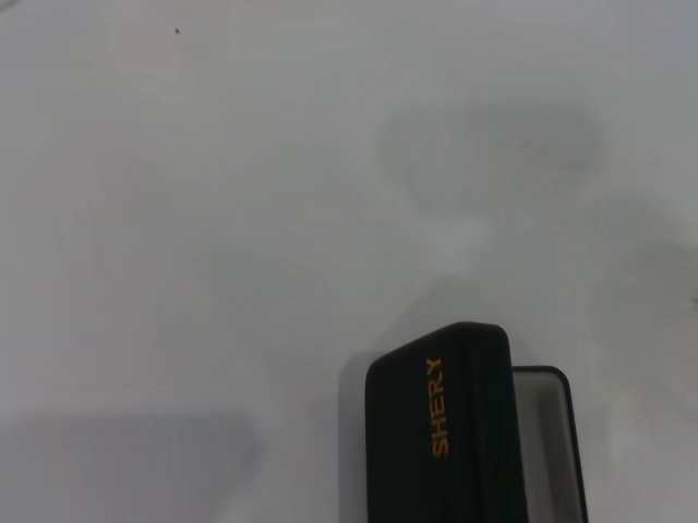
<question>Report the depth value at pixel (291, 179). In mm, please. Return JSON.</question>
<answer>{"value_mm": 304}</answer>
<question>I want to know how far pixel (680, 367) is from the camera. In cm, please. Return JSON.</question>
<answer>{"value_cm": 27.6}</answer>
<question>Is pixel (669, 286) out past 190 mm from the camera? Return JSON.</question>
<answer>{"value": true}</answer>
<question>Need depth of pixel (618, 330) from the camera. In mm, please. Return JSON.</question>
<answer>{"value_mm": 281}</answer>
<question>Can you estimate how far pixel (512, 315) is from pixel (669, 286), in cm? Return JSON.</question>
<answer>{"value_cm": 7.1}</answer>
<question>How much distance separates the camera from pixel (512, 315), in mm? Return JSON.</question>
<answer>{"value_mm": 282}</answer>
